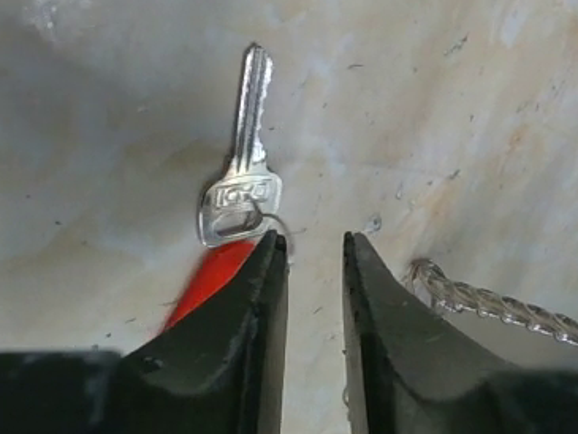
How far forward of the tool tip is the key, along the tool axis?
Roughly 15 millimetres ahead of the tips.
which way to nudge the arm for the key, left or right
Left, that's it.
